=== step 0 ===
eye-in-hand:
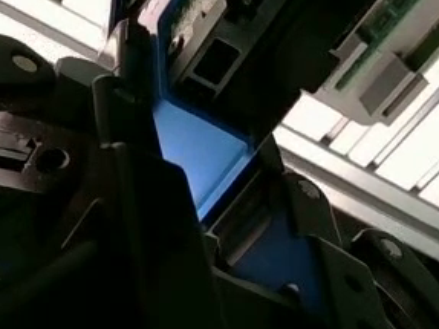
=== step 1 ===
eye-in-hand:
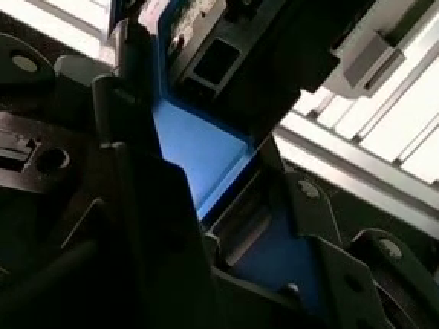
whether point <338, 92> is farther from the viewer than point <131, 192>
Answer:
yes
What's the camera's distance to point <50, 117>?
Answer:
The camera is 0.108m from point <50, 117>.
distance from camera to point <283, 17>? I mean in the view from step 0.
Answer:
I'd say 0.128m.
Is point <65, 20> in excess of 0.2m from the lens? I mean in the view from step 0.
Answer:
yes
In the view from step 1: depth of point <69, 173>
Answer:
Roughly 0.110m.
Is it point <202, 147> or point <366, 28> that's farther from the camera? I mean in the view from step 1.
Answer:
I think point <366, 28>.
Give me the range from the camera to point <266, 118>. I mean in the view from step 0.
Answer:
Estimated at 0.139m.
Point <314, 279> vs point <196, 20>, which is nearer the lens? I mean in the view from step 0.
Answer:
Point <314, 279>, by the look of it.
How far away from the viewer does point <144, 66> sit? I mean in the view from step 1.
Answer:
Roughly 0.140m.
